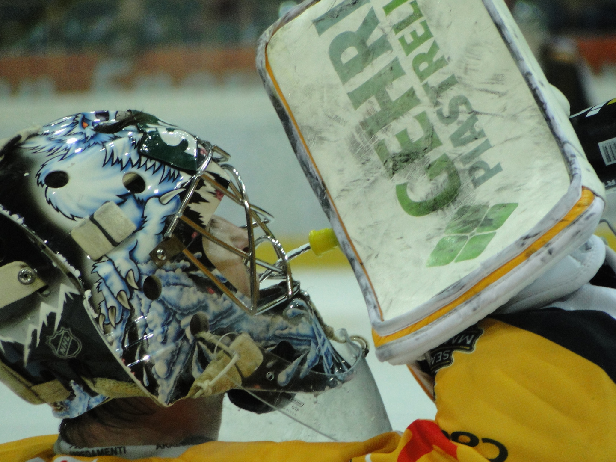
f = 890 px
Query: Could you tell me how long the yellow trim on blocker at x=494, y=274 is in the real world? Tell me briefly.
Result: Roughly 19.0 cm.
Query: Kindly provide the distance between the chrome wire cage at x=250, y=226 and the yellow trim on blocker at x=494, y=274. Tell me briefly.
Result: Close to 23.7 cm.
